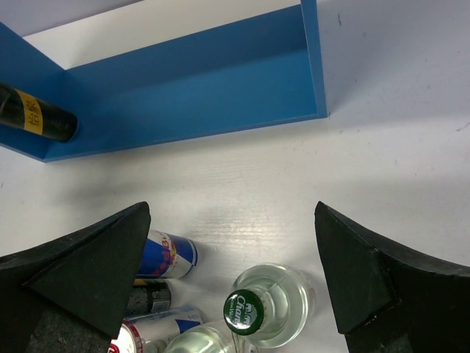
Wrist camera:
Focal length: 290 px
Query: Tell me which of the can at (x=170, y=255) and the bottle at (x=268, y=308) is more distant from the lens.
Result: The can.
